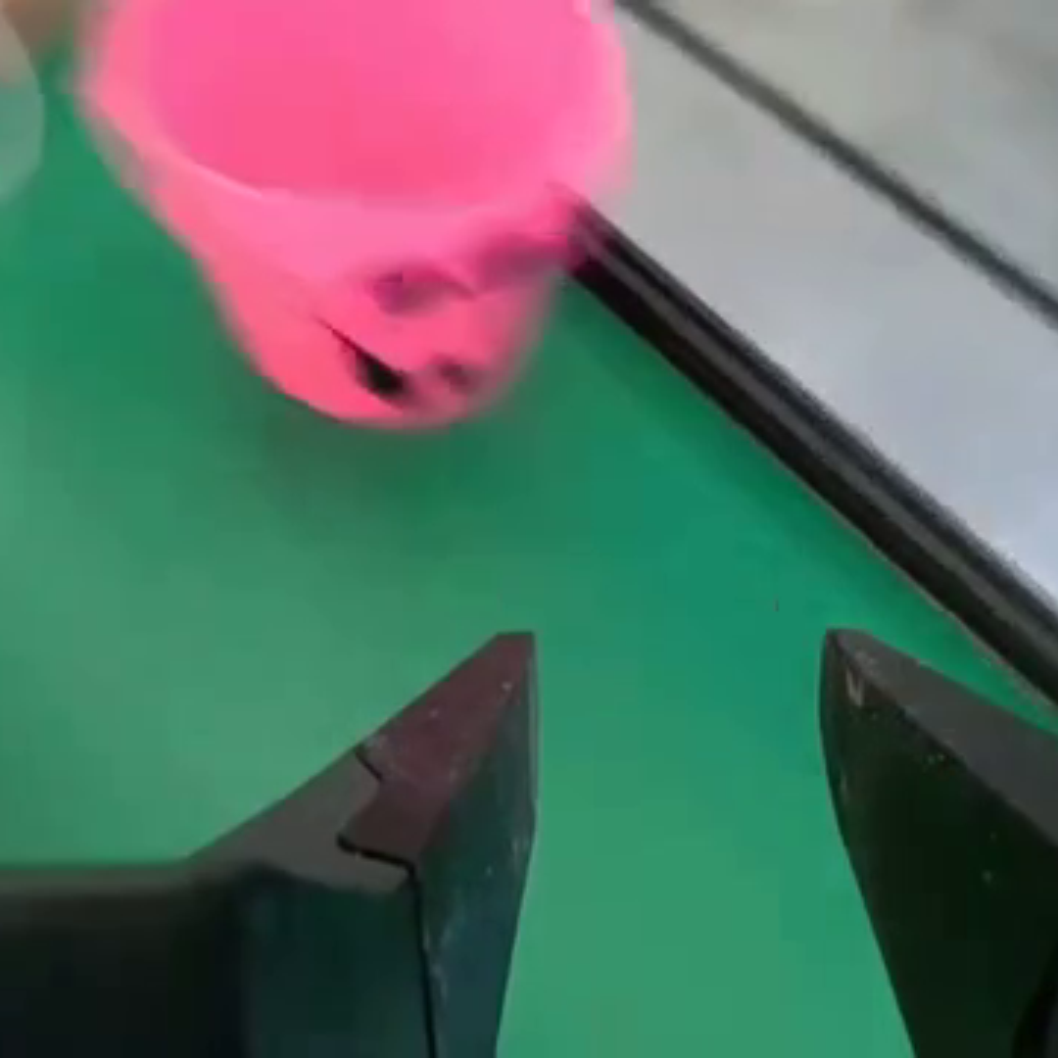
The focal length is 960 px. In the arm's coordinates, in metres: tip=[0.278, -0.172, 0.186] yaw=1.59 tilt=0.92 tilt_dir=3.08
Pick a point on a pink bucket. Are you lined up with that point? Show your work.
Pink bucket: at (371, 145)
Spot straight below the gripper: (553, 943)
Gap right in the image ~ -0.079 m
Gap up in the image ~ 0.276 m
Image right, in the arm's axes = (cos(yaw), sin(yaw)) = (cos(1.59), sin(1.59)) = (-0.019, 1.000)
Image up, in the arm's axes = (-sin(yaw), cos(yaw)) = (-1.000, -0.019)
Move = gap right * image right + gap up * image up = -0.079 * (-0.019, 1.000) + 0.276 * (-1.000, -0.019) = (-0.274, -0.084) m
Target = tip + move = (0.278, -0.172) + (-0.274, -0.084) = (0.004, -0.256) m
Distance to move = sqrt((-0.274)**2 + (-0.084)**2) = 0.287 m
Lined up (within 0.02 m)? 0.287 >= 0.02, so no
